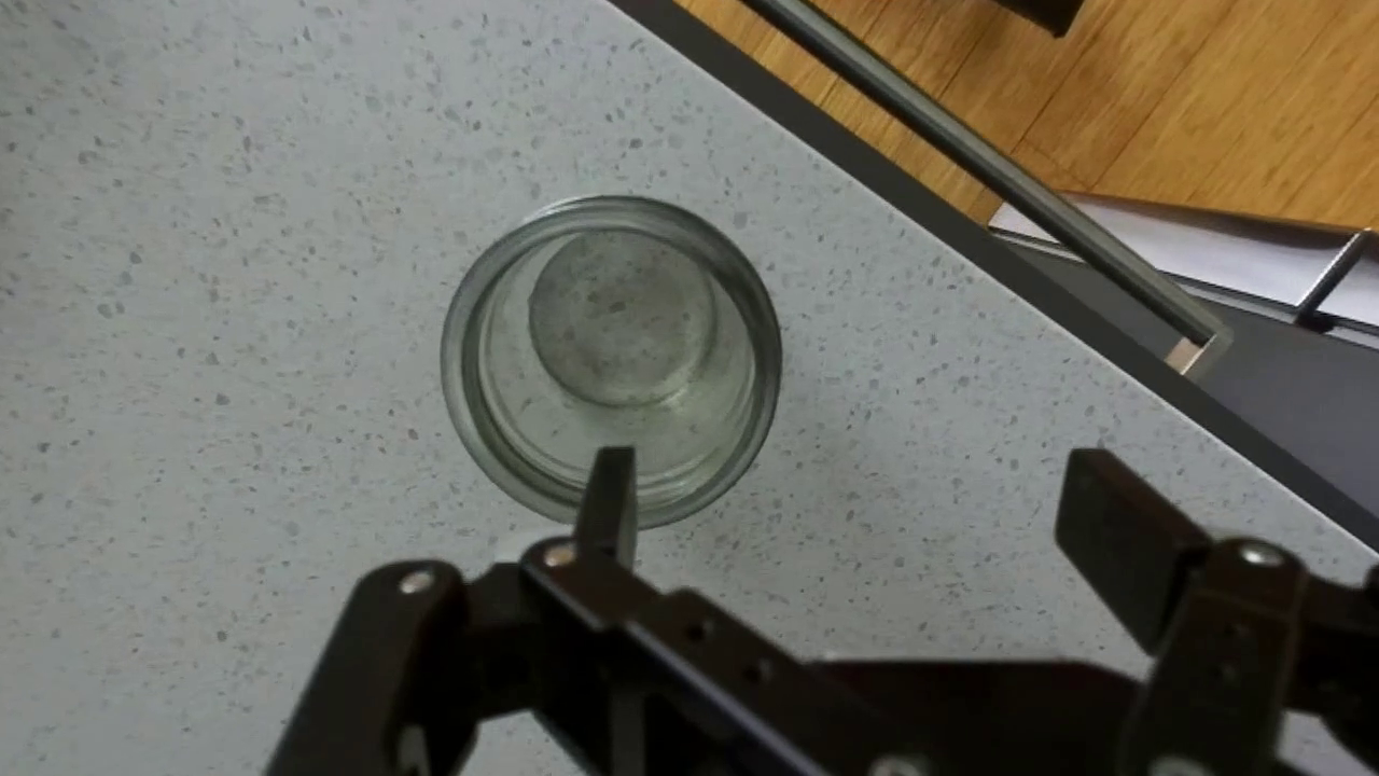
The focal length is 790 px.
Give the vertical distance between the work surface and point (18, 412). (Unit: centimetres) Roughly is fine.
0

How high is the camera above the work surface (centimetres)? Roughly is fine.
26

